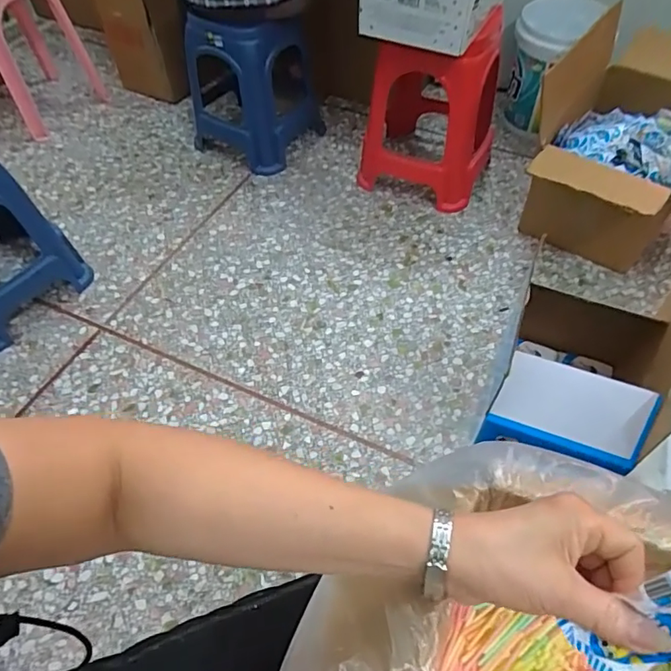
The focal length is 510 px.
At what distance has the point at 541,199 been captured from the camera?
1527mm

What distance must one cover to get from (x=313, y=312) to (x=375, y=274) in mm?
222

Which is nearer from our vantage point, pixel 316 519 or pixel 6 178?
pixel 316 519

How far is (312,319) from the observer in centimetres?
139.4

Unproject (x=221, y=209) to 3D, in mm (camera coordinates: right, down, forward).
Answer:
(-362, -393, 1684)

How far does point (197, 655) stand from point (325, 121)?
1762mm

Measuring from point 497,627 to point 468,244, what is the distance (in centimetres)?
128.4

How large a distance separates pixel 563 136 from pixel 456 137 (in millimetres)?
311

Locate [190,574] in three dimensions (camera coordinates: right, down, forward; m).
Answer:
(-0.285, 0.473, 0.976)

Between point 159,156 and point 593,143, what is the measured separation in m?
1.39

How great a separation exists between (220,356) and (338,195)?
0.71 m

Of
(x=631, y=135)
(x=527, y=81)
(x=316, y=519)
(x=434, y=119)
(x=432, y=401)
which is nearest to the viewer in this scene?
(x=316, y=519)

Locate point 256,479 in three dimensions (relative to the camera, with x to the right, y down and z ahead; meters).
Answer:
(-0.047, 0.086, 0.296)

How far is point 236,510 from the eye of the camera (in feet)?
0.95

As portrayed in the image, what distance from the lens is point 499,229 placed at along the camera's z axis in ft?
5.27

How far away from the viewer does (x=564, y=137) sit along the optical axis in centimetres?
151.5

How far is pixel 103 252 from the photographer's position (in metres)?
1.57

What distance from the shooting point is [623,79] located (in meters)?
1.64

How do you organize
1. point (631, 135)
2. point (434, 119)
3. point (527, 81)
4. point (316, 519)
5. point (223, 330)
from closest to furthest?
point (316, 519) < point (223, 330) < point (631, 135) < point (527, 81) < point (434, 119)

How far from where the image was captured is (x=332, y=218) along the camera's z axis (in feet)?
5.38

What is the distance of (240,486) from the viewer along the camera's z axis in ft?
0.96

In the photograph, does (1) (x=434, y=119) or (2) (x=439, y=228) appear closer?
(2) (x=439, y=228)

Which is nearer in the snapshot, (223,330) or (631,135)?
(223,330)
